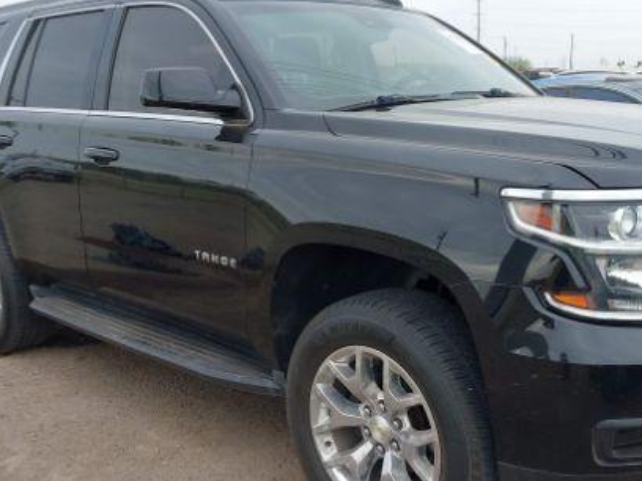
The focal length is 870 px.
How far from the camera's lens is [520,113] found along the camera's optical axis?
3.03 meters

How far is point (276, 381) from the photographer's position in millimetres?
3258

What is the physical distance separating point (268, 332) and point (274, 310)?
99mm

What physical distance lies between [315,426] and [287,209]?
2.48 ft

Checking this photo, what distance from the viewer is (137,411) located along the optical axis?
164 inches

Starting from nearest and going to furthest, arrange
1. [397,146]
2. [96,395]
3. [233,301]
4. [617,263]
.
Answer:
1. [617,263]
2. [397,146]
3. [233,301]
4. [96,395]

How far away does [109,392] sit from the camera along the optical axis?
444 centimetres

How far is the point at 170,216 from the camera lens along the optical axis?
3531 mm

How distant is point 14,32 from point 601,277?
3823mm

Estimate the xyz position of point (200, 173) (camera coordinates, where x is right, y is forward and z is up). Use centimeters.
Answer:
(-46, 337, 26)

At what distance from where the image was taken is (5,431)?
401cm

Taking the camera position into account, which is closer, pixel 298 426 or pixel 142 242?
pixel 298 426

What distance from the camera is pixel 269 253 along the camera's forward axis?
3080 mm

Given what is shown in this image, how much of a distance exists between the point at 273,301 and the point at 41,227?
1782 millimetres

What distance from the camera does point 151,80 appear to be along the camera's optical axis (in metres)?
3.22

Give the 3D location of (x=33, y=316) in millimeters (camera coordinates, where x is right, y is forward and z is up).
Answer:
(-1567, 4873, -420)

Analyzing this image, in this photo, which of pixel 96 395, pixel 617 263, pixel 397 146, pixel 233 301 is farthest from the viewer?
pixel 96 395

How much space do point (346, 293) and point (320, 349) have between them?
1.15 feet

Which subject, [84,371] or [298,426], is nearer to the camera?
[298,426]

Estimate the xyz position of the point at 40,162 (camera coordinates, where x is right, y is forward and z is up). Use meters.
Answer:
(-1.37, 4.36, 0.38)

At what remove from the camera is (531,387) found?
2313 mm

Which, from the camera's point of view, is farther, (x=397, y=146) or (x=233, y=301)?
(x=233, y=301)

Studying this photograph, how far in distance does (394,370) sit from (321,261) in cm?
56
